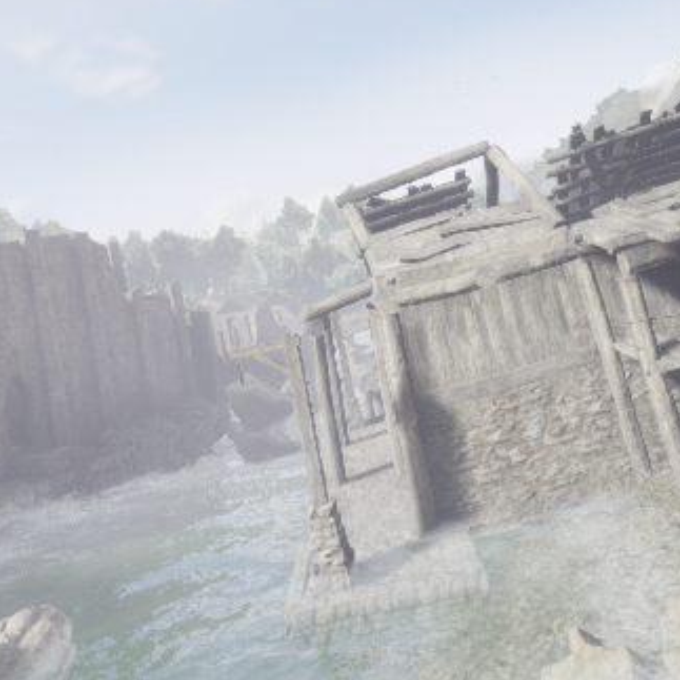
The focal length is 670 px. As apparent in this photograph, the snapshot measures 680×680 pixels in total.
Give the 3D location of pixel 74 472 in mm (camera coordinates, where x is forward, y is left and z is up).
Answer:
(36676, 13530, -6354)

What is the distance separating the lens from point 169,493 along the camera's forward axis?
31.1 m

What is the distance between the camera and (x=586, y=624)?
37.7 ft

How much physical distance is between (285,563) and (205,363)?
39401 mm

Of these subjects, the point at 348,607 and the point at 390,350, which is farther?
the point at 390,350

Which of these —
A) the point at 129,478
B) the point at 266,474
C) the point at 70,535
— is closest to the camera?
the point at 70,535

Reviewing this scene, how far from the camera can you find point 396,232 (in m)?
18.1

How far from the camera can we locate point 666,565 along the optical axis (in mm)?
12243

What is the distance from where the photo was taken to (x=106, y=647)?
16.6m

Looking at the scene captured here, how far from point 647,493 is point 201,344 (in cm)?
4575

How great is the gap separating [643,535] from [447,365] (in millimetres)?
5275

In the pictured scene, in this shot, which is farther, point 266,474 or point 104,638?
point 266,474

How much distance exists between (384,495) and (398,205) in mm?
8779

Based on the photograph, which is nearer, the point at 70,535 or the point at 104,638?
the point at 104,638

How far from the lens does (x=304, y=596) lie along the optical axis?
576 inches

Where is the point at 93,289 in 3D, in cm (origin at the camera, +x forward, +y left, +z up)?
(4334, 1566, 353)

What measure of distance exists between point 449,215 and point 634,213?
15.9 feet

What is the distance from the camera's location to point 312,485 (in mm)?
14935

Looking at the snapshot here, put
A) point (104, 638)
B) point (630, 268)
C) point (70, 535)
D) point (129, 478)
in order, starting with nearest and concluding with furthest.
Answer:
point (630, 268)
point (104, 638)
point (70, 535)
point (129, 478)

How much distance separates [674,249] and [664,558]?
5.90 metres

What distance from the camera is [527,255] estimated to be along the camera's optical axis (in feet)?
53.1

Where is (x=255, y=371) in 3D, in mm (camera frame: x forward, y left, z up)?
(66681, 8035, -2443)

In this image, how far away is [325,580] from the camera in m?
14.9
